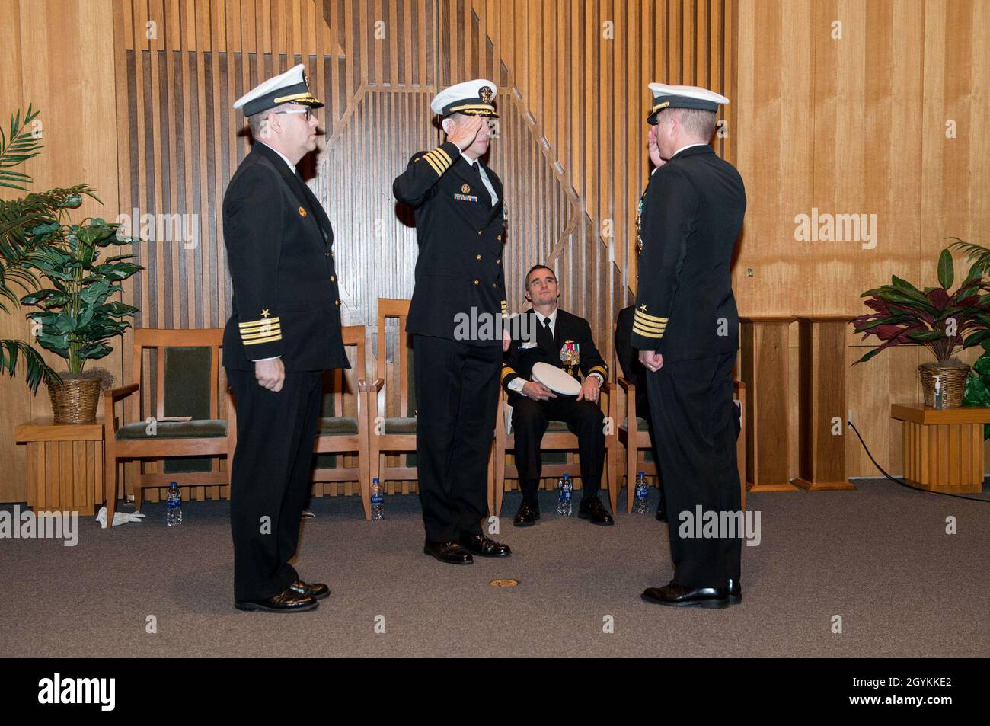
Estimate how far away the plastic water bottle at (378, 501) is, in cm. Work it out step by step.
Edge pixels: (377, 477), (377, 520)
True size ≈ 22.9 cm
Size in pixels = 520 − 477 = 43 px
Focal length ≈ 910 px
Distance from the camera = focal length × true size ÷ size in pixels = 910 × 22.9 ÷ 43 = 484.6 cm
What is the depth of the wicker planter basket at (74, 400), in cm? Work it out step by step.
Edge pixels: (47, 389), (101, 389)
True size ≈ 28.4 cm
Size in pixels = 101 − 47 = 54 px
Distance from the camera = focal length × true size ÷ size in pixels = 910 × 28.4 ÷ 54 = 478.6 cm
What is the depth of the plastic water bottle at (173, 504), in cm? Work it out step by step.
Edge pixels: (174, 481), (174, 526)
True size ≈ 23.2 cm
Size in pixels = 526 − 481 = 45 px
Distance from the camera = focal length × true size ÷ size in pixels = 910 × 23.2 ÷ 45 = 469.2 cm
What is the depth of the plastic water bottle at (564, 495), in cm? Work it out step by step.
Edge pixels: (565, 473), (564, 516)
True size ≈ 23.0 cm
Size in pixels = √((565 − 564)² + (516 − 473)²) = 43 px
Distance from the camera = focal length × true size ÷ size in pixels = 910 × 23.0 ÷ 43 = 486.7 cm
